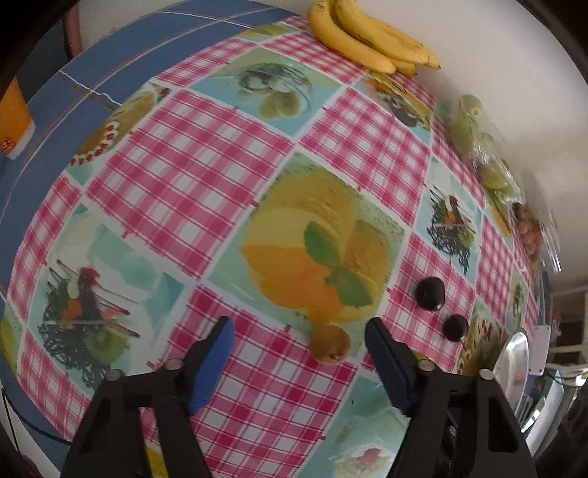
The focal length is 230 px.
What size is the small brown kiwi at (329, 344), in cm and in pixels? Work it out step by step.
Actual size ≈ 2.5 cm
Edge pixels: (308, 344), (351, 344)
Size in the image = 351 - 308 = 43 px
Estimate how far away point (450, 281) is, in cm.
18.5
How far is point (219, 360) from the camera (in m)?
0.085
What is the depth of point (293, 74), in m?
0.177
